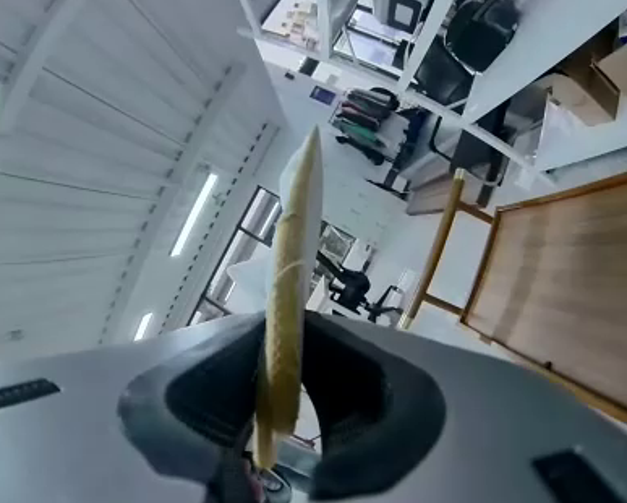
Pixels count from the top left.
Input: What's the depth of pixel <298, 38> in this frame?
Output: 0.94 metres.
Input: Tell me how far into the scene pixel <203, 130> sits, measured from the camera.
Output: 2.38 metres, roughly.
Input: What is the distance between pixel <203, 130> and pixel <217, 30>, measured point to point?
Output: Roughly 1.12 metres in a straight line.
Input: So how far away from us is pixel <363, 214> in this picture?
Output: Looks like 3.86 metres.
